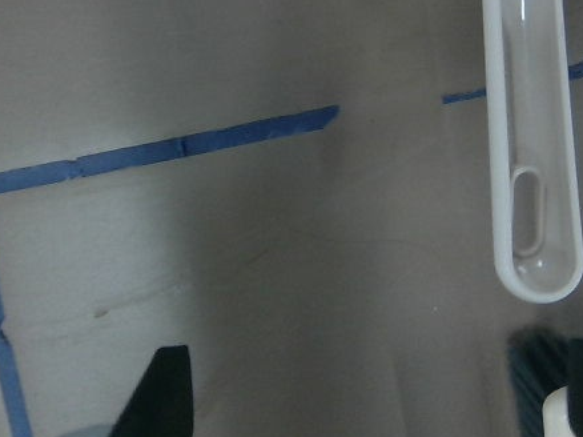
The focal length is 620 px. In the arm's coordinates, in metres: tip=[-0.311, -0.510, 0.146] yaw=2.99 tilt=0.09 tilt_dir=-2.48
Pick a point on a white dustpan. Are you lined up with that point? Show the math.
White dustpan: pixel (537, 256)
Where the gripper would land: (334, 237)
Error right in the image ~ 0.069 m
Error up in the image ~ 0.009 m (measured in the arm's xy plane; from this camera angle, the point appears below the landing spot)
Image right, in the arm's axes = (cos(yaw), sin(yaw)) = (cos(2.99), sin(2.99)) = (-0.989, 0.151)
Image up, in the arm's axes = (-sin(yaw), cos(yaw)) = (-0.151, -0.989)
Move = error right * image right + error up * image up = 0.069 * (-0.989, 0.151) + 0.009 * (-0.151, -0.989) = (-0.070, 0.002) m
New position = tip + move = (-0.311, -0.510) + (-0.070, 0.002) = (-0.381, -0.508) m
Length of the move = sqrt((-0.070)**2 + 0.002**2) = 0.070 m
Lined up (within 0.02 m)? 0.070 >= 0.02, so no
